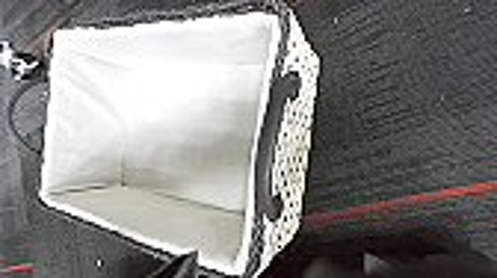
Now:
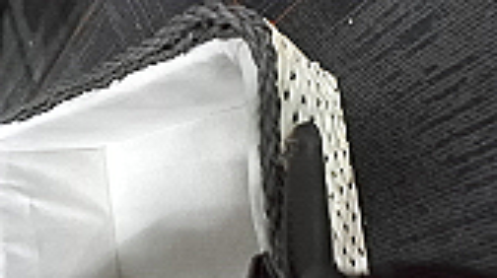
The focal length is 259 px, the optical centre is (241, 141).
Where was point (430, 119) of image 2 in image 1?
[364, 94]
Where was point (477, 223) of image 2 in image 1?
[372, 158]
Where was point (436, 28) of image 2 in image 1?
[383, 38]
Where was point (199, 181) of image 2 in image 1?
[206, 109]
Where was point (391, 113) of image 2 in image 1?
[344, 86]
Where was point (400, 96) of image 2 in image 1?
[352, 76]
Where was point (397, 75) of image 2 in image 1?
[354, 62]
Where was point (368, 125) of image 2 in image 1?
[329, 91]
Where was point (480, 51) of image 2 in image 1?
[401, 59]
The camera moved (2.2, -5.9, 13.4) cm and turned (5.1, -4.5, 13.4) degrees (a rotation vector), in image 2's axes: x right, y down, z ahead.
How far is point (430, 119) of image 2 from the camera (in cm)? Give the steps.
In image 1: (364, 94)
Lens distortion: small
With the camera's turn undone = (364, 94) rotated by (-5.1, 4.5, -13.4) degrees = (375, 86)
Parallax in x = 375 - 430 = -55 px
Pixels from centre = 375 - 241 = 134 px
Depth = (focal length · move right - pixels from centre · move ahead) / parallax = (259 · 2.2 - 134 · 13.4) / (-55) = (569.8 - 1795.6) / (-55) = -1225.8 / (-55) = 22.3 cm
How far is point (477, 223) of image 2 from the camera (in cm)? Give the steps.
In image 1: (372, 158)
Lens distortion: small
With the camera's turn undone = (372, 158) rotated by (-5.1, 4.5, -13.4) degrees = (402, 147)
Parallax in y = 147 - 223 = -76 px
Pixels from centre = 147 - 141 = 6 px
Depth = (focal length · move down - pixels from centre · move ahead) / parallax = (259 · (-5.9) - 6 · 13.4) / (-76) = (-1528.1 - 80.4) / (-76) = -1608.5 / (-76) = 21.2 cm
